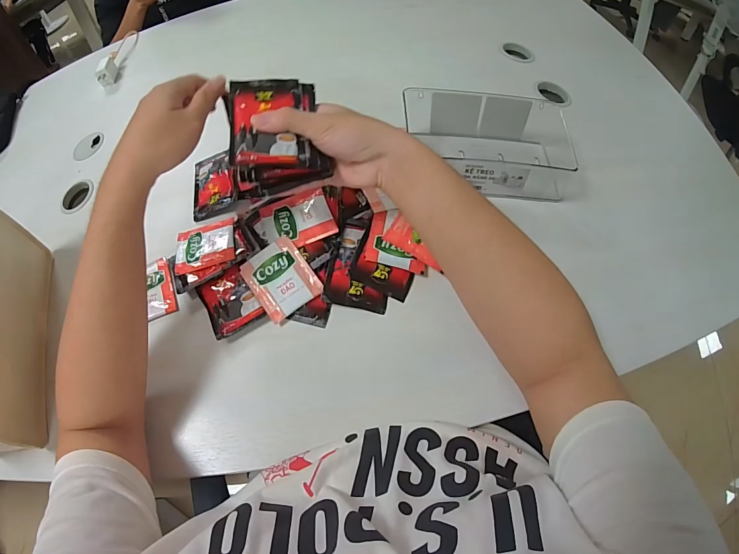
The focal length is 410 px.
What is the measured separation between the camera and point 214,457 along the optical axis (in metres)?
0.350

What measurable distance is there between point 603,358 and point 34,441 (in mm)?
599

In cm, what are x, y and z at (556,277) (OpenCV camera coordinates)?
(16.1, -0.2, 32.1)

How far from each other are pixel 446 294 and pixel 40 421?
0.495 meters

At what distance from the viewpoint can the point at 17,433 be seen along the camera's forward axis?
295 mm

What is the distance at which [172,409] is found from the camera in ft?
1.220

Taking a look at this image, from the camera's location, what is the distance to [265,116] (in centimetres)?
32.2

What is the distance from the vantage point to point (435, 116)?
504 mm

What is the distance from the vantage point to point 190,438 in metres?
0.358

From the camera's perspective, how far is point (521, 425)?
0.394 m

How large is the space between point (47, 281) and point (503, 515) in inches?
23.14

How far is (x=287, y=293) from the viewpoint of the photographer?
16.16 inches

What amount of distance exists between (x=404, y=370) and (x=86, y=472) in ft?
1.019

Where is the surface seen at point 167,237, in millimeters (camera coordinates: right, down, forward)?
(-248, -52, 458)

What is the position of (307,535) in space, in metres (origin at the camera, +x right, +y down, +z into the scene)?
(-0.037, 0.182, 0.243)

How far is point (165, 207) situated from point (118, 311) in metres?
0.241

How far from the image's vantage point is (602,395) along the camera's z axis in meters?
0.278
